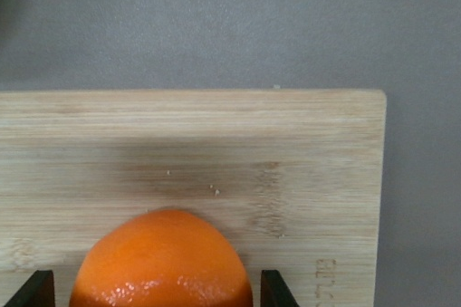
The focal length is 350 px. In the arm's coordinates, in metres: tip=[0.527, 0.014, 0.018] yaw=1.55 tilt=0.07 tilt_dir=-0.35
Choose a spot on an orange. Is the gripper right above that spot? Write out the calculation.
Orange: at (161, 287)
Where the gripper would land: (158, 277)
Offset right in the image ≈ 0.005 m
Offset up in the image ≈ 0.017 m (measured parallel to the ground, though from here the point appears below the landing spot)
Image right, in the arm's axes = (cos(yaw), sin(yaw)) = (cos(1.55), sin(1.55)) = (0.021, 1.000)
Image up, in the arm's axes = (-sin(yaw), cos(yaw)) = (-1.000, 0.021)
Move = offset right × image right + offset up × image up = 0.005 × (0.021, 1.000) + 0.017 × (-1.000, 0.021) = (-0.017, 0.005) m
Goal = tip + move = (0.527, 0.014) + (-0.017, 0.005) = (0.510, 0.019) m
Length of the move = √((-0.017)² + 0.005²) = 0.018 m
Lined up (within 0.02 m)? 0.018 < 0.02, so yes
